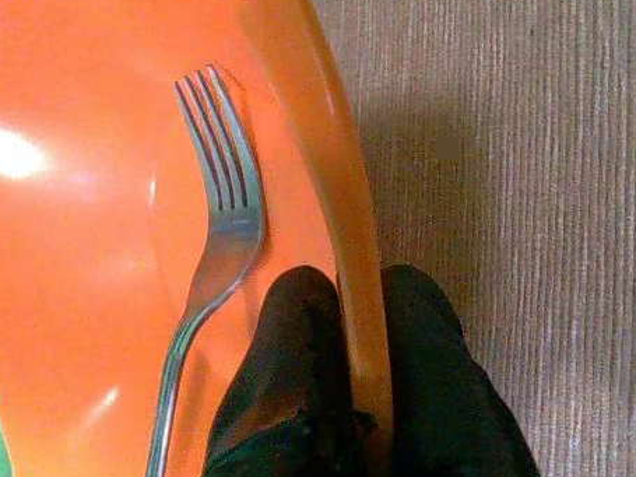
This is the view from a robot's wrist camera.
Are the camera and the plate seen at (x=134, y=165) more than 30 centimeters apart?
Nope

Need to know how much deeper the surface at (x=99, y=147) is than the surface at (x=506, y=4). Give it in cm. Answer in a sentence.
The surface at (x=99, y=147) is farther from the camera than the surface at (x=506, y=4) by 6.1 centimeters.

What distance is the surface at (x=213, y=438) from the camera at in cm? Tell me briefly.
The depth of the surface at (x=213, y=438) is 6.6 centimeters.

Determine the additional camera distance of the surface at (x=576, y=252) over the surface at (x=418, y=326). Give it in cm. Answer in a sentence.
In this image, the surface at (x=576, y=252) is behind the surface at (x=418, y=326) by roughly 3.6 centimeters.

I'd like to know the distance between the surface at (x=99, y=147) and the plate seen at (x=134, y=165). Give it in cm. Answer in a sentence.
Taking depth into account, the surface at (x=99, y=147) and the plate seen at (x=134, y=165) are 1.3 centimeters apart.

